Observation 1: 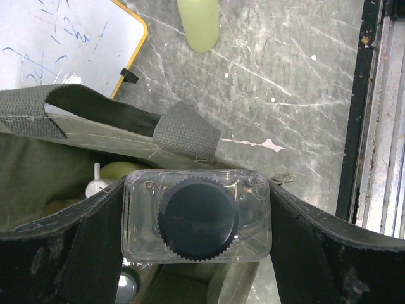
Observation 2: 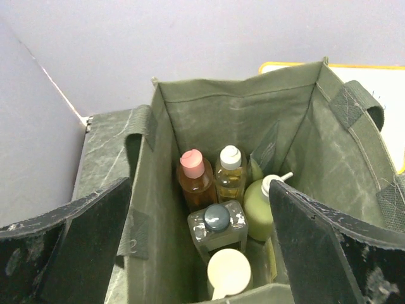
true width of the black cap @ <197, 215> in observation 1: 0.033 metres
